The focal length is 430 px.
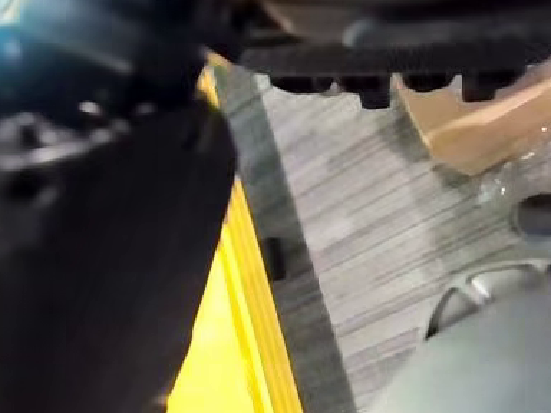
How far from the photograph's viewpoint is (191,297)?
0.066m

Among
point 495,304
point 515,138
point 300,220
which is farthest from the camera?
point 300,220

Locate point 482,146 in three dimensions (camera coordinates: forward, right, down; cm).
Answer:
(48.5, 24.7, -6.9)

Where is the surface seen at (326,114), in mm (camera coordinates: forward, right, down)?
(738, 87, -158)

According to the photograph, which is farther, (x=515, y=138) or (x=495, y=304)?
(x=515, y=138)

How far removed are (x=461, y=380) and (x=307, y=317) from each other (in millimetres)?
678

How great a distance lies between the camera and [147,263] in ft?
0.174

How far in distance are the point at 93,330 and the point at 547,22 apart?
0.067 metres

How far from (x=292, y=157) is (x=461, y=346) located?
0.688 meters

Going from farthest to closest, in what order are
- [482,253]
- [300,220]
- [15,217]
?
[300,220], [482,253], [15,217]

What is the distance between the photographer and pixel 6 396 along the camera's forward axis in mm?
47

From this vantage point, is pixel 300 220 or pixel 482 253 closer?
pixel 482 253

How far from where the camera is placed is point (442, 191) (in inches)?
24.49

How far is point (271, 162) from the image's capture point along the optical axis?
2.617ft

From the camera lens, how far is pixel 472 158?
52.1 centimetres

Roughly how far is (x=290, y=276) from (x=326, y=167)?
0.196 meters

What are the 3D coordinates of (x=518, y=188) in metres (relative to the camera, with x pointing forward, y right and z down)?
(0.562, 0.337, -0.022)

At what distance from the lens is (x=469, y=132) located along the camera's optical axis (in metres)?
0.438

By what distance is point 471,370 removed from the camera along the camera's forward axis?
0.084m

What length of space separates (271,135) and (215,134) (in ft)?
2.461

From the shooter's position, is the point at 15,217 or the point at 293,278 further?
the point at 293,278

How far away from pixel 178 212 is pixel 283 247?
28.51 inches

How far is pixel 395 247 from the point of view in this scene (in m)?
0.662
